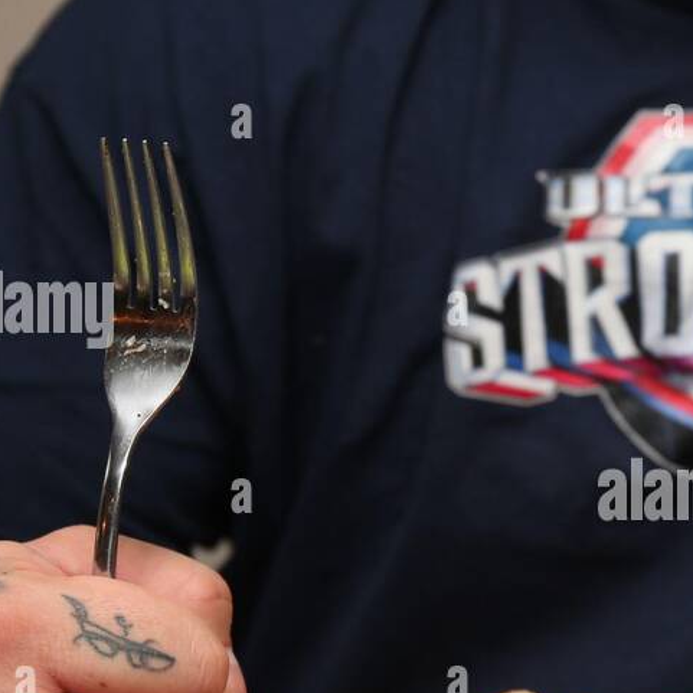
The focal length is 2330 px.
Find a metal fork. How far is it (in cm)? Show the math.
Location: (140, 329)
Opposite edges: (114, 575), (163, 144)
Apparent span = sqrt((163 - 114)**2 + (575 - 144)**2) = 434 px
Real span ~ 13.4 cm
Depth = focal length * real span / apparent span = 2330 * 13.4 / 434 = 71.9 cm
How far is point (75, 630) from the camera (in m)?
0.65
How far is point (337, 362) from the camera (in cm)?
109.1
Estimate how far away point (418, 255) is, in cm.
107.9
